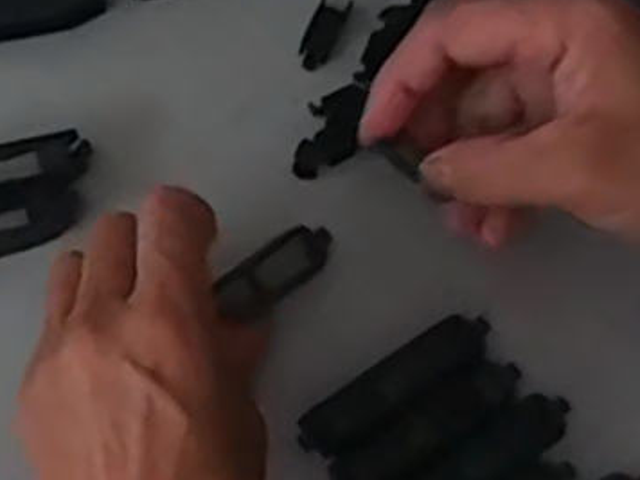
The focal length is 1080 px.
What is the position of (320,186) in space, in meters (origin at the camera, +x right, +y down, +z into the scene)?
(0.000, -0.019, 0.392)

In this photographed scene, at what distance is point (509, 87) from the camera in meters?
0.363

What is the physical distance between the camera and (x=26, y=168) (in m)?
0.379

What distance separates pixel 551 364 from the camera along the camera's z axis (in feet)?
1.246

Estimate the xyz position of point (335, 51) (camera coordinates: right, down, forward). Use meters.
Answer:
(0.005, -0.070, 0.413)

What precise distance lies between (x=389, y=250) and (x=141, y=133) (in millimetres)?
102

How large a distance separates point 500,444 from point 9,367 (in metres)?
0.169

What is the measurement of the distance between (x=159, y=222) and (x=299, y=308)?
8.6 cm

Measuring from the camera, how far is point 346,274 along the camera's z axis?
15.07 inches

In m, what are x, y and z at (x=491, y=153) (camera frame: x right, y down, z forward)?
(0.050, -0.025, 0.333)

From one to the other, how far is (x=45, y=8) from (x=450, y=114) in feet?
0.504

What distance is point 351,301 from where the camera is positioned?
0.380 m

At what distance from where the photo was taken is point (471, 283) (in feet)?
1.257

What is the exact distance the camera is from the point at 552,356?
1.248 ft

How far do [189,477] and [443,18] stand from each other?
0.504ft

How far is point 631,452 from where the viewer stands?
0.374 meters

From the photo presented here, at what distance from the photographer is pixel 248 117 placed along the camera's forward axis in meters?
0.407
